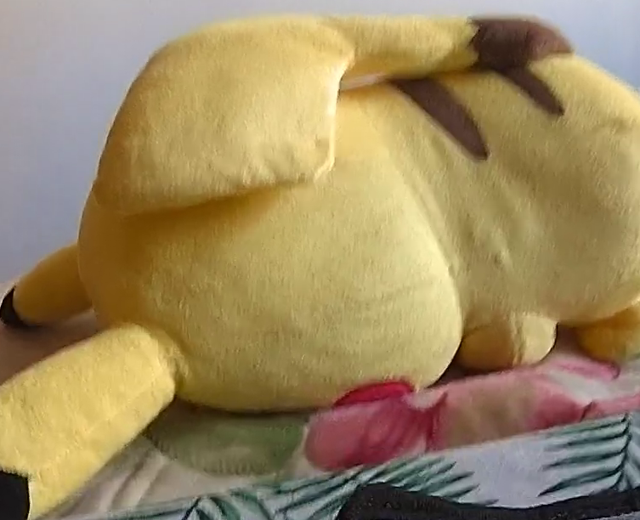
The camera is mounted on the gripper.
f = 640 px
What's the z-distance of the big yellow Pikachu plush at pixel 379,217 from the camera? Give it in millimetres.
roughly 328 millimetres
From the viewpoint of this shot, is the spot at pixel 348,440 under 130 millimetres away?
no
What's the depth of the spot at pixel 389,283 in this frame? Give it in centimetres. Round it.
roughly 32 centimetres
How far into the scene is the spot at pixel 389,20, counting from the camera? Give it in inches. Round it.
roughly 14 inches
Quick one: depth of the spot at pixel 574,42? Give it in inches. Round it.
roughly 53 inches
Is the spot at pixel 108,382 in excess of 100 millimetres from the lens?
yes
